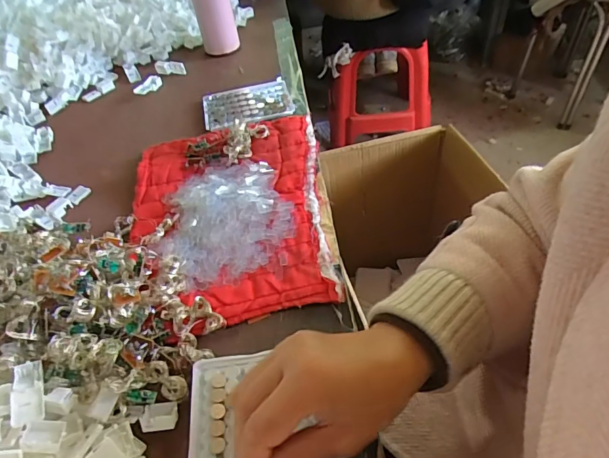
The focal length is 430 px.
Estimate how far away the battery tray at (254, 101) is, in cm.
64.2
